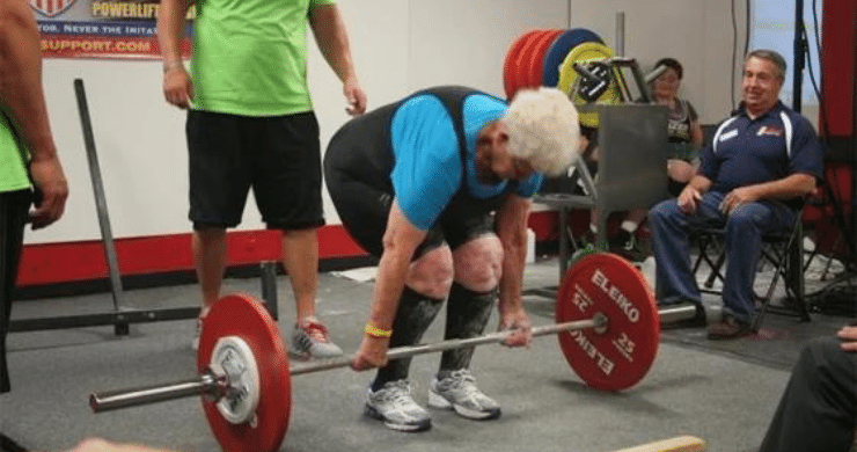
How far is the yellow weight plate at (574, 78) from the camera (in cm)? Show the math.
Edges: (589, 42), (589, 127)
Actual size ≈ 36.6 cm
Size in pixels = 127 − 42 = 85 px
Focal length ≈ 1060 px
Depth = focal length × actual size ÷ size in pixels = 1060 × 36.6 ÷ 85 = 456.4 cm
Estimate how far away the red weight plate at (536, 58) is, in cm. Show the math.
Edges: (542, 31), (526, 88)
Actual size ≈ 26.5 cm
Size in pixels = √((542 − 526)² + (88 − 31)²) = 59 px
Depth = focal length × actual size ÷ size in pixels = 1060 × 26.5 ÷ 59 = 476.1 cm
